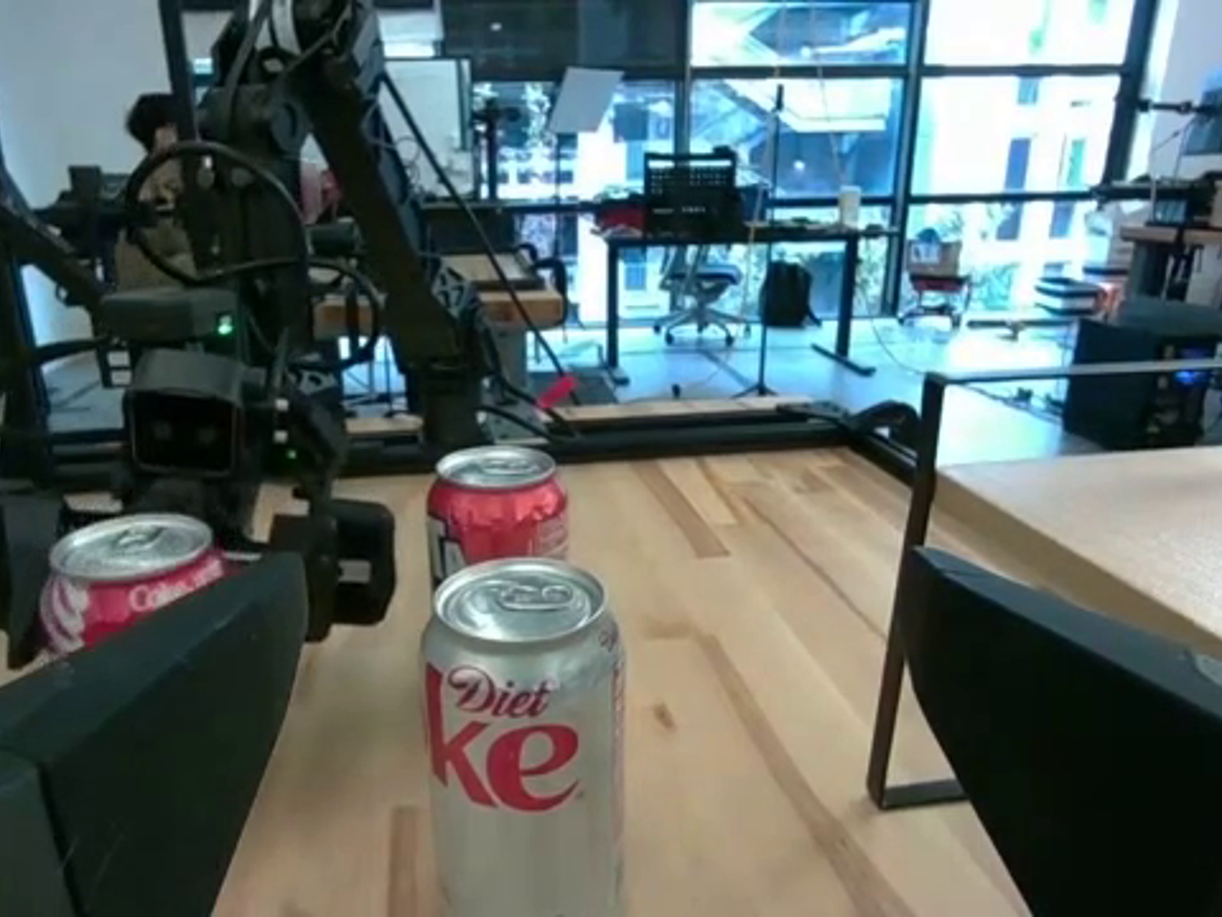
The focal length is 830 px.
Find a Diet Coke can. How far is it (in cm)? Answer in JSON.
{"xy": [523, 638], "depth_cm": 23.5}
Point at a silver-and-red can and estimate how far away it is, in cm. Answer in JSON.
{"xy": [131, 561], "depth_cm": 27.2}
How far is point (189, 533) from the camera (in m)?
0.294
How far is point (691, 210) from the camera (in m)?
3.452
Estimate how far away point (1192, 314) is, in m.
2.854
